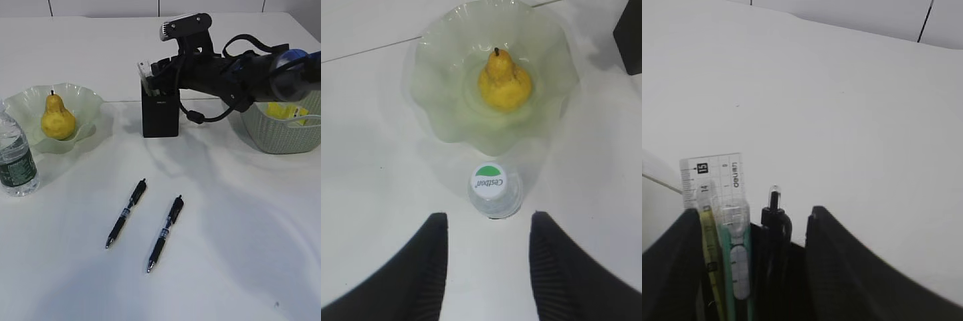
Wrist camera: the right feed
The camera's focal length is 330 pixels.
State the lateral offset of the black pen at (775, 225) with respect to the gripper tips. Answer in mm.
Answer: 12mm right
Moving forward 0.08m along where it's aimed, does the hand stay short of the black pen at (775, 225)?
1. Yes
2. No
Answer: 2
